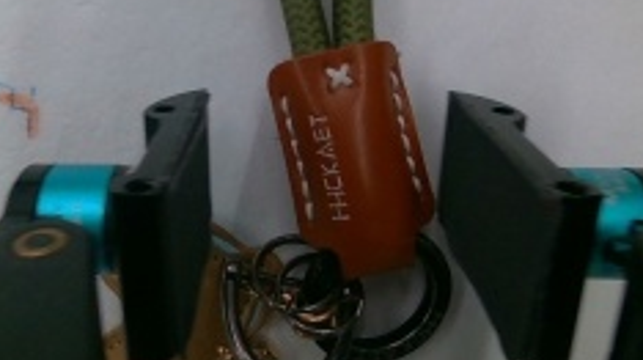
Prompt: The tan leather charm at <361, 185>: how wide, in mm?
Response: 22mm

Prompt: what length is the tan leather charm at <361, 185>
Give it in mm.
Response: 37mm

